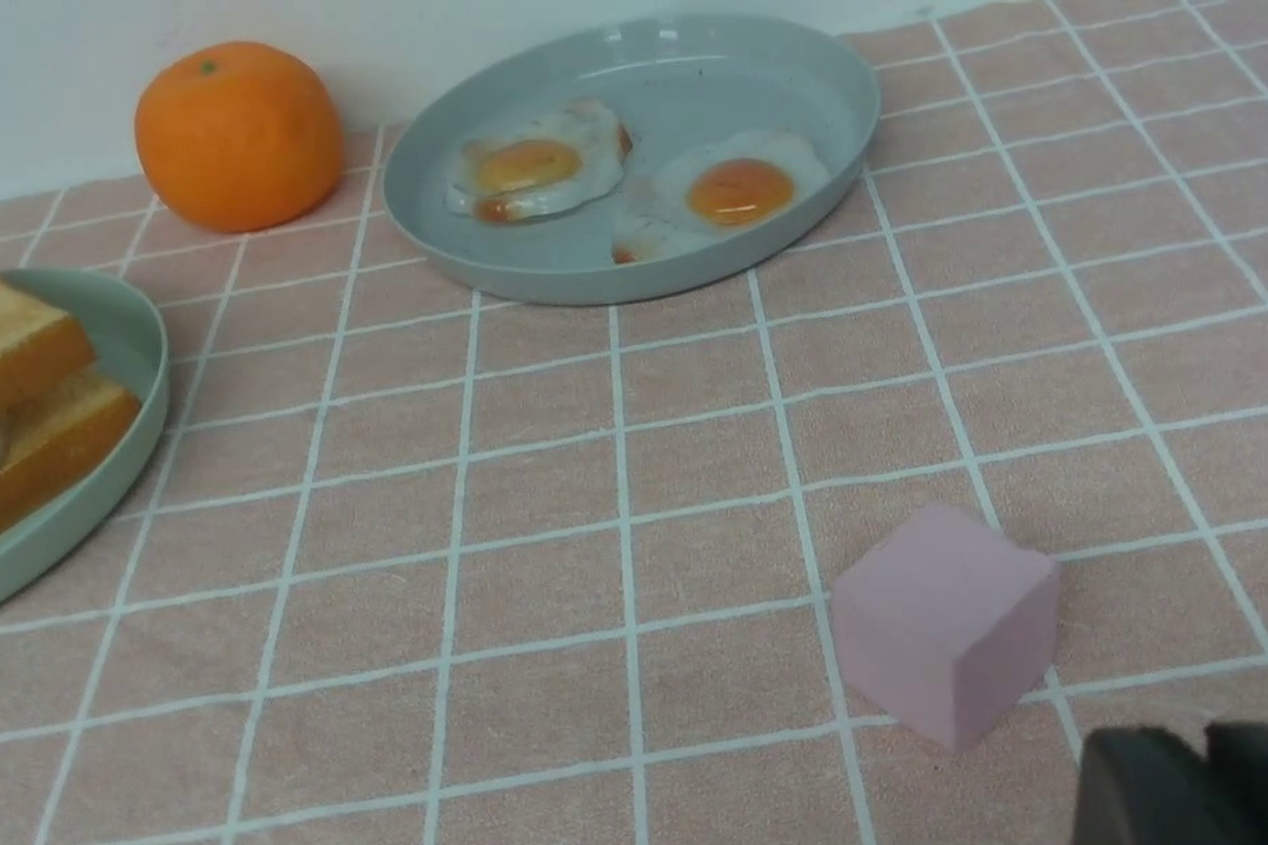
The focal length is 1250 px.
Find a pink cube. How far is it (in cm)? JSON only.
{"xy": [944, 602], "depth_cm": 25.8}
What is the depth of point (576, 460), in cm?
36.8
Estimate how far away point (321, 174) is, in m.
0.494
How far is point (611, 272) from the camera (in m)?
0.402
